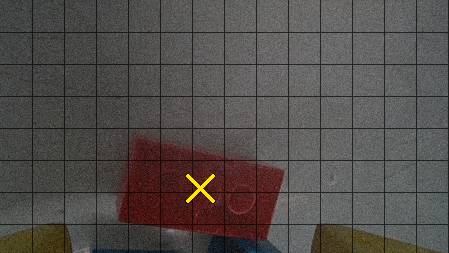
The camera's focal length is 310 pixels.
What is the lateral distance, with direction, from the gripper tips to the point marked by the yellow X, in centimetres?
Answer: 0.4 right
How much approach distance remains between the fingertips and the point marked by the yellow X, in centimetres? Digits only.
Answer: 3.3
